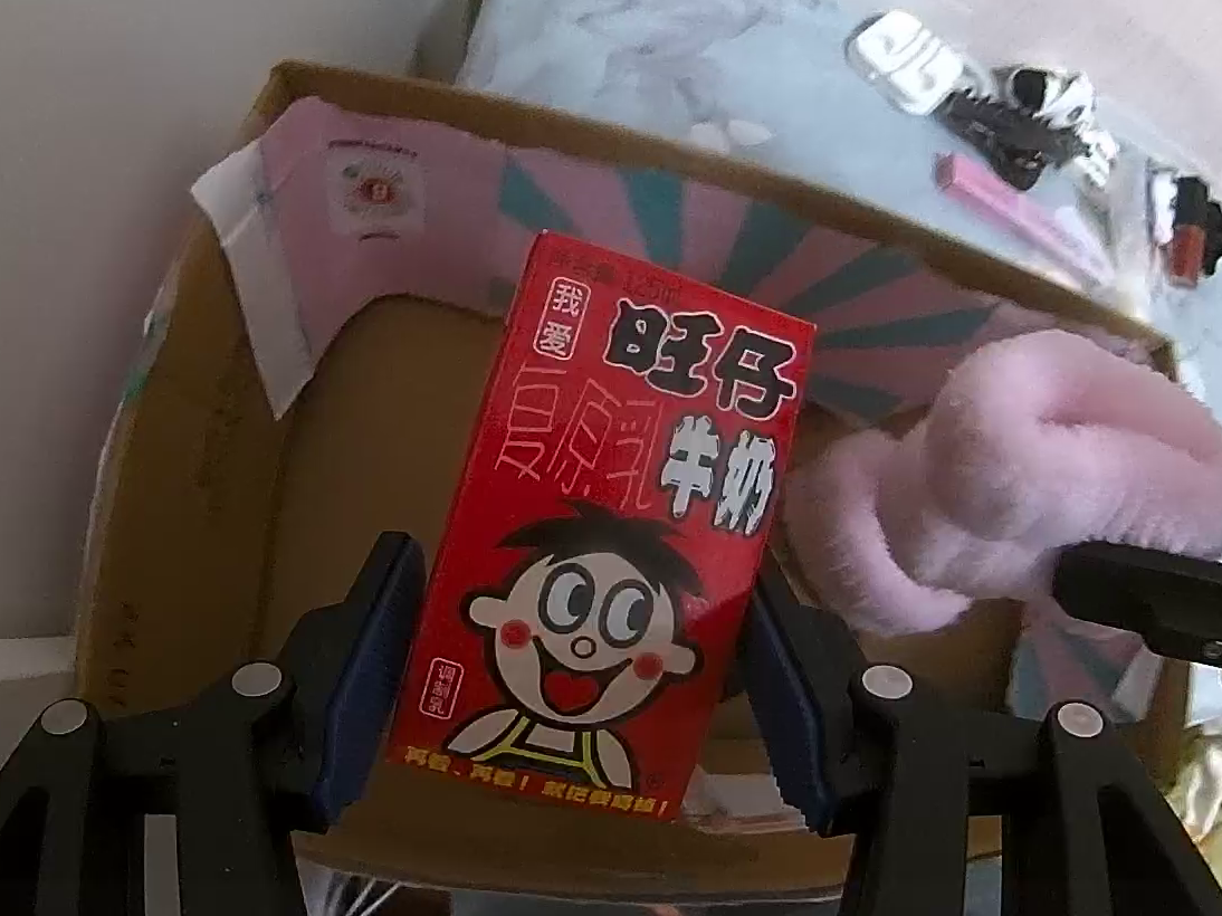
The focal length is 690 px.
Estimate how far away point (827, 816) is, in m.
0.064
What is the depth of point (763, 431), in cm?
10.2
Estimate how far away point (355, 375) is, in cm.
28.4
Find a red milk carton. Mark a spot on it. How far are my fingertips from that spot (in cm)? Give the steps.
Where the fingertips would meet: pixel (566, 606), depth ≈ 13.1 cm
Red milk carton: pixel (601, 551), depth ≈ 10.0 cm
Ahead = object depth - fingertip depth = 10.0 - 13.1 = -3.1 cm
Right of the fingertips ≈ 0.5 cm
Down from the fingertips ≈ -1.7 cm
Distance = √(ahead² + right² + down²) = √((-3.1)² + 0.5² + (-1.7)²) = 3.6 cm
